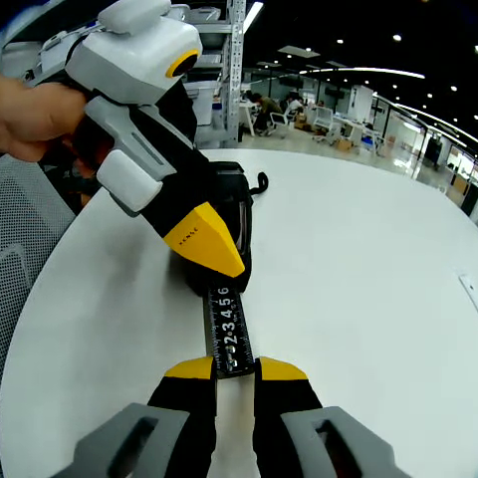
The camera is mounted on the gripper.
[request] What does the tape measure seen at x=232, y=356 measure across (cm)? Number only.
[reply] 2.2
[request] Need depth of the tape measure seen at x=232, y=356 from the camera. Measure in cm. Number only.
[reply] 11.1
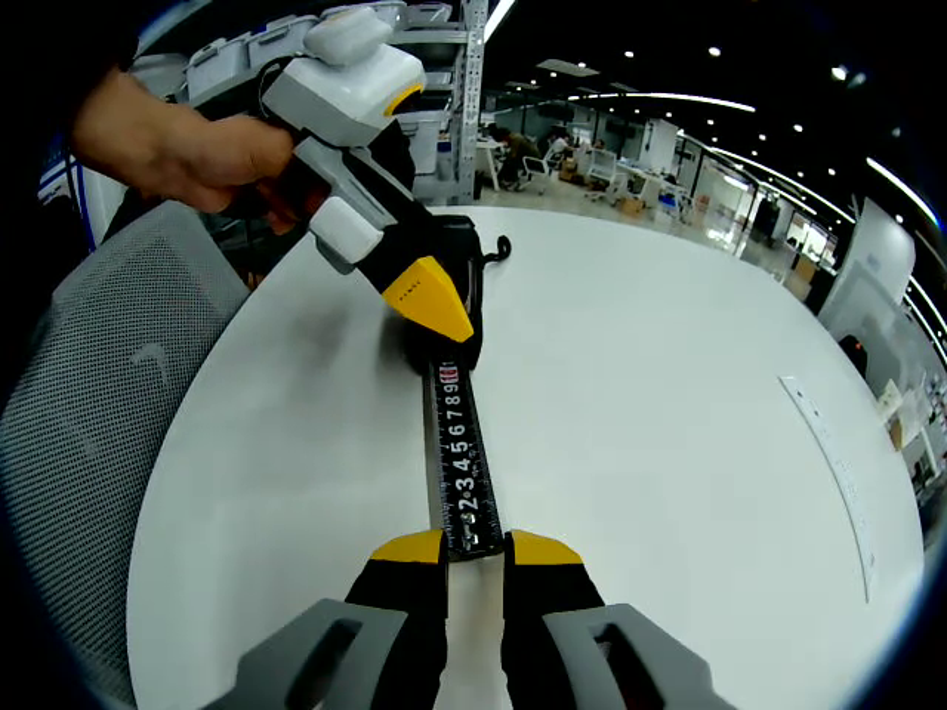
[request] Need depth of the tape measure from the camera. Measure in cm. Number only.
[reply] 12.0
